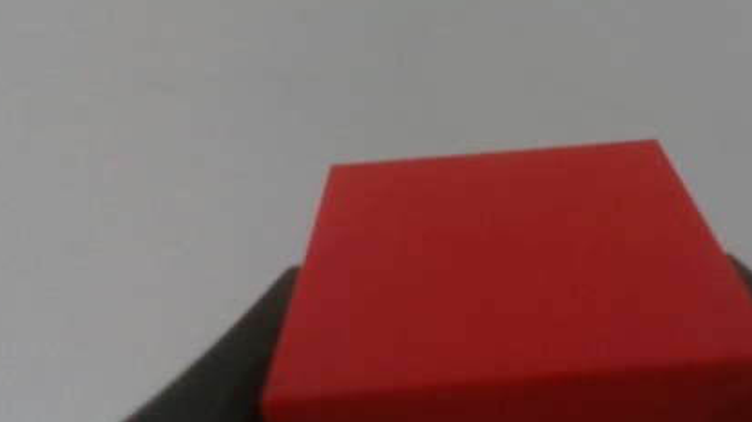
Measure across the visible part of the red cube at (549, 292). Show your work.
True span ≈ 5.7 cm
Edges: (294, 292), (749, 292)
Span in pixels = 749 - 294 = 455 px
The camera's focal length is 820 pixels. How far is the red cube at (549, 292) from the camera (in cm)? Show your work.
Depth = focal length * true span / span in pixels = 820 * 5.7 / 455 = 10.3 cm
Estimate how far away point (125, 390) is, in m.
0.247
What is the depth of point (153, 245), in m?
0.242
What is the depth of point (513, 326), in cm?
8.7
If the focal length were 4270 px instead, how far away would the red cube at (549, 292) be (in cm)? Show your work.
Depth = focal length * true span / span in pixels = 4270 * 5.7 / 455 = 53.5 cm
